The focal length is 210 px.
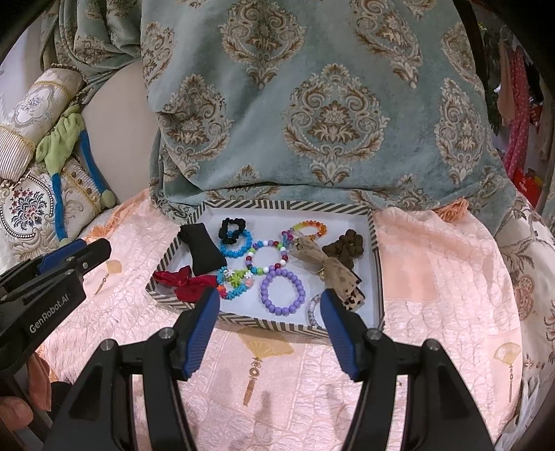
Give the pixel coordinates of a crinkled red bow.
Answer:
[186,280]

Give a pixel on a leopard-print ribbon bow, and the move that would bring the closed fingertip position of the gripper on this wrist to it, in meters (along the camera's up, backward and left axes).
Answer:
(338, 274), offset (-0.010, -0.122, -0.086)

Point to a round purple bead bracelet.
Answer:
(283, 291)

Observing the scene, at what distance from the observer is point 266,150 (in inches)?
15.78

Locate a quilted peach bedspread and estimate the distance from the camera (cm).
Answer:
(444, 298), 21.9 cm

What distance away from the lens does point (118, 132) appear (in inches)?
20.66

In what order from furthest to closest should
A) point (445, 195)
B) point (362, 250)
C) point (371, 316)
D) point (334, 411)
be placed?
1. point (445, 195)
2. point (362, 250)
3. point (371, 316)
4. point (334, 411)

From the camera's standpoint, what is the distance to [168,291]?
1.010 feet

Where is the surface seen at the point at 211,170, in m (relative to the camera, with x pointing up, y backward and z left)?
(0.150, -0.452, 0.129)

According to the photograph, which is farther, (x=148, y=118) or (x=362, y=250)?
(x=148, y=118)

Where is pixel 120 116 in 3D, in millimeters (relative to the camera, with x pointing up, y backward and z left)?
(397, -488, 485)

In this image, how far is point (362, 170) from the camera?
14.42 inches

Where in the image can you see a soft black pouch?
[203, 253]

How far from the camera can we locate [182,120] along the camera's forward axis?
15.99 inches

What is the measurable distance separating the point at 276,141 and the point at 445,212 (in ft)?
1.257

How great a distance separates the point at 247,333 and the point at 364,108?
432 mm

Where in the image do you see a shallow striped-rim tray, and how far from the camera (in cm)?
(377, 278), 25.1 cm

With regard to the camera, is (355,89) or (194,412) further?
(355,89)

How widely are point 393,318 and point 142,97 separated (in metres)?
0.770

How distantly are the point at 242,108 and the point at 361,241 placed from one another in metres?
0.356

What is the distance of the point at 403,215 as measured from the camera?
12.42 inches

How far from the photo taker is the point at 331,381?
18.5 cm

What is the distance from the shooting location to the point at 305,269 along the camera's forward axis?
1.015 ft
